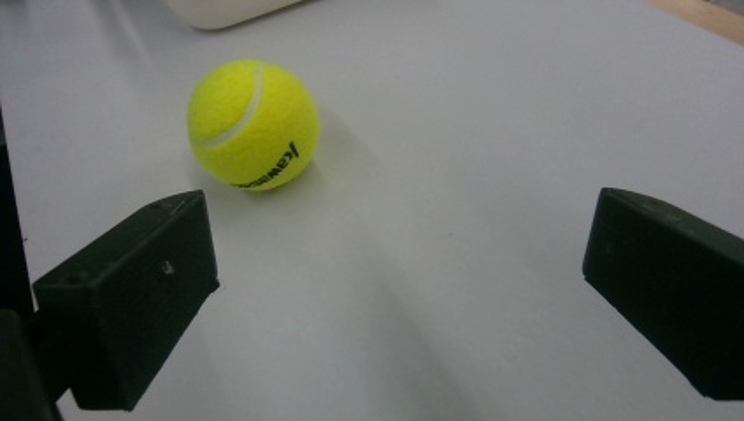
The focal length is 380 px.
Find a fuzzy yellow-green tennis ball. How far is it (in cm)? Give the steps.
Pixel: (255, 123)
Edge pixels: (188, 125), (318, 125)
Size in pixels = 318 - 188 = 130 px
Real size ≈ 6.1 cm
Depth = focal length · real size / size in pixels = 380 · 6.1 / 130 = 17.8 cm
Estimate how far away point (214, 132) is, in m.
0.173
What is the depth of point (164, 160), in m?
0.236
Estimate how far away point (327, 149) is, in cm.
23.9
